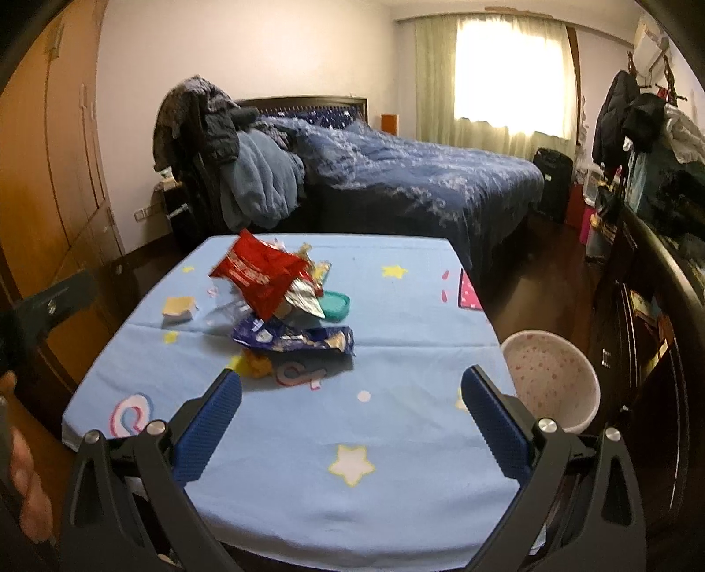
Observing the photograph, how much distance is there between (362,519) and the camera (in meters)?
0.155

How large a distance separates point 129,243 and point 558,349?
8.441 ft

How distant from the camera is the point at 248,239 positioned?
12.39 inches

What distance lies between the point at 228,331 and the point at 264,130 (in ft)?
3.156

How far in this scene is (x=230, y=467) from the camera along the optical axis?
186mm

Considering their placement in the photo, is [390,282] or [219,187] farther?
[219,187]

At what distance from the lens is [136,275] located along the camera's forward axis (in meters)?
1.520

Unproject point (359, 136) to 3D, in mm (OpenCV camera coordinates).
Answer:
(29, -721, 1105)

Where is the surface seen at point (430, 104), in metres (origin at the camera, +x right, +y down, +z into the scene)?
(0.986, -2.418, 2.776)

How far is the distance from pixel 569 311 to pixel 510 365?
3.392 feet

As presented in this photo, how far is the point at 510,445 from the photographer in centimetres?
6.4

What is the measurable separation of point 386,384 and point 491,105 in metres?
3.401

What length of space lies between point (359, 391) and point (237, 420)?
127 mm

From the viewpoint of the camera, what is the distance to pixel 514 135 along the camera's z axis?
7.395ft

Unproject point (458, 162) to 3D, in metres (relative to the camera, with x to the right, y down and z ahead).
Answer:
(0.463, -0.574, 1.032)

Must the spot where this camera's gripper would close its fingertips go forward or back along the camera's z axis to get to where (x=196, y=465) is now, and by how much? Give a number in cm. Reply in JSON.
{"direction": "back", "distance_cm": 6.6}

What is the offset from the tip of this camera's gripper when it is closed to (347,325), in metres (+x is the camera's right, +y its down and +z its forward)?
(-0.009, 0.005, 0.212)

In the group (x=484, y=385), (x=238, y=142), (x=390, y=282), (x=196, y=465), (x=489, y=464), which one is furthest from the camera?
(x=238, y=142)

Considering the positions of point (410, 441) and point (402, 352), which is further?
point (402, 352)

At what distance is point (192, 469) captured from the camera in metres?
0.060

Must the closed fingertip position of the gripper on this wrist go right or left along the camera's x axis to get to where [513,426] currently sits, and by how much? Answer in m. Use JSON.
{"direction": "right", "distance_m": 0.049}

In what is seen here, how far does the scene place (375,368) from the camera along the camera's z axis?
285 millimetres

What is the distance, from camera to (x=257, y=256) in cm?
31.0

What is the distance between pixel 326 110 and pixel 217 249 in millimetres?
2245

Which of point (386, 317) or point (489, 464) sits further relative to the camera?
point (386, 317)

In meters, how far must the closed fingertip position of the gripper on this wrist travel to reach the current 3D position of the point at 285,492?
0.146

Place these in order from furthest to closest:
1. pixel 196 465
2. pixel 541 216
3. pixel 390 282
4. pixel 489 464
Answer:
pixel 541 216
pixel 390 282
pixel 489 464
pixel 196 465
